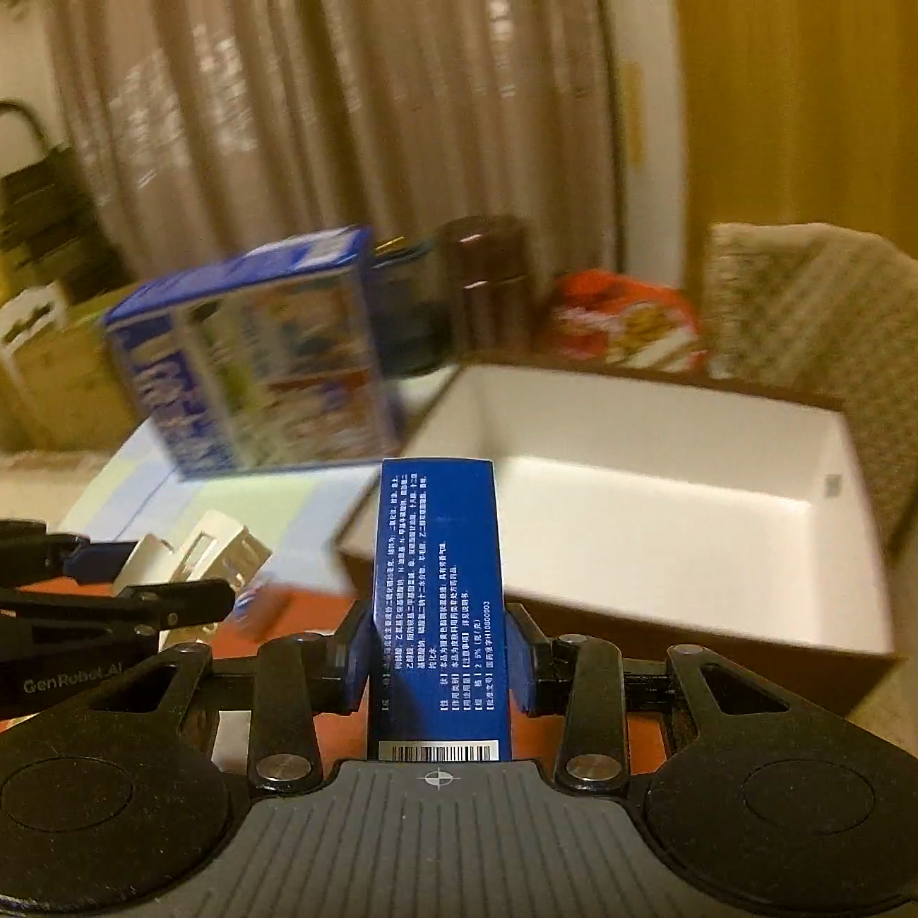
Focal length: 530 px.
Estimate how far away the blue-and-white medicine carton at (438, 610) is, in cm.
13.4
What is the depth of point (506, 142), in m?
1.164
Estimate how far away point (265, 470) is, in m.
0.566
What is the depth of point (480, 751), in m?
0.109
